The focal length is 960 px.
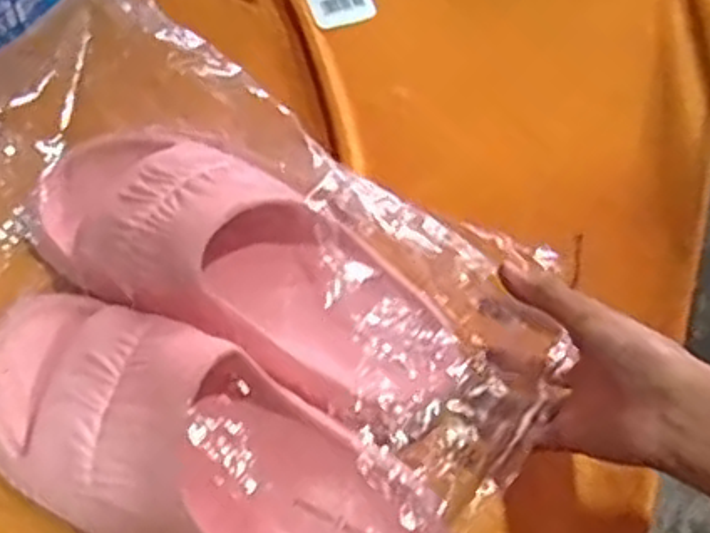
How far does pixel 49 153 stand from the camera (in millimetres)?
555

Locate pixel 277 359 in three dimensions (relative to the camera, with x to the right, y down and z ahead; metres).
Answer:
(-0.043, 0.050, 0.517)

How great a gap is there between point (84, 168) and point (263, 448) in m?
0.203

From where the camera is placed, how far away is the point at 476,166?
64.0cm

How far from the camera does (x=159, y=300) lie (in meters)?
0.500

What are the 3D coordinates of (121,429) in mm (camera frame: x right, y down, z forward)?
(-115, 80, 464)

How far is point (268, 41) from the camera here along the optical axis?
667 mm

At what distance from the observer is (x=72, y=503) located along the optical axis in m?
0.487

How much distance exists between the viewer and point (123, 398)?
46.6 cm

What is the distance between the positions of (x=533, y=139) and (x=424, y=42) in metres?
0.104

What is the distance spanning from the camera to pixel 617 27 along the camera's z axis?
696 mm

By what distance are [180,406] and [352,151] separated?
24.1 cm

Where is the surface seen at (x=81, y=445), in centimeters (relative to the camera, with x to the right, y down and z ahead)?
(-13.8, 8.9, 47.2)

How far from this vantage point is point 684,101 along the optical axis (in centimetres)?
64.7

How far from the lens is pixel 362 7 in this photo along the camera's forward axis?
2.245 feet
